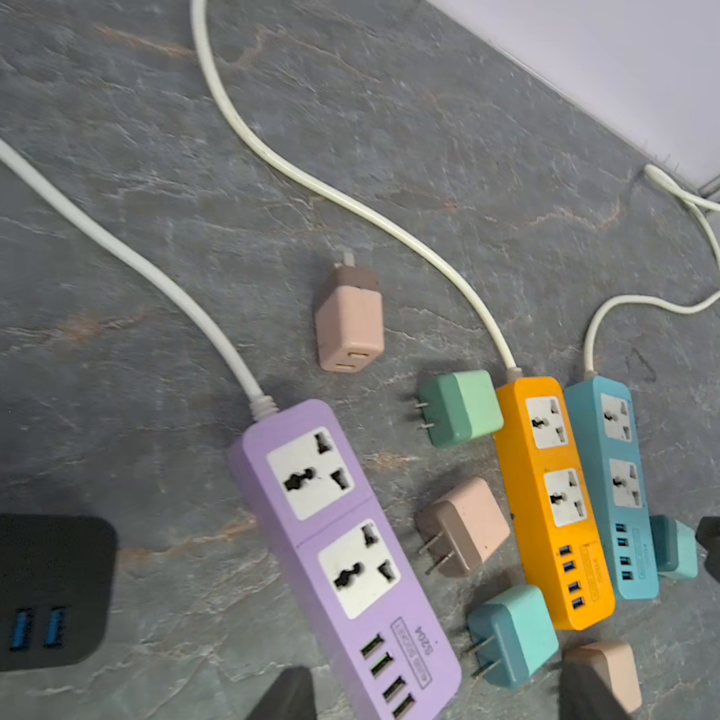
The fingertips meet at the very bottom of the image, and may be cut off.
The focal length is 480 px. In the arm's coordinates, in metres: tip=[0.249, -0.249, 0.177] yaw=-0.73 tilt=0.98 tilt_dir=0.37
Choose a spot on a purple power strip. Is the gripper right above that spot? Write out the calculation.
Purple power strip: at (342, 570)
Going straight down, the gripper lands at: (222, 653)
Offset right in the picture ~ 0.044 m
Offset up in the picture ~ 0.034 m
Picture right, in the arm's axes = (cos(yaw), sin(yaw)) = (cos(-0.73), sin(-0.73)) = (0.745, -0.667)
Picture up, in the arm's axes = (-sin(yaw), cos(yaw)) = (0.667, 0.745)
Move = offset right * picture right + offset up * picture up = 0.044 * (0.745, -0.667) + 0.034 * (0.667, 0.745) = (0.055, -0.004) m
New position = tip + move = (0.249, -0.249) + (0.055, -0.004) = (0.304, -0.253) m
Length of the move = sqrt(0.055**2 + (-0.004)**2) = 0.055 m
Lined up (within 0.02 m)? 0.055 >= 0.02, so no
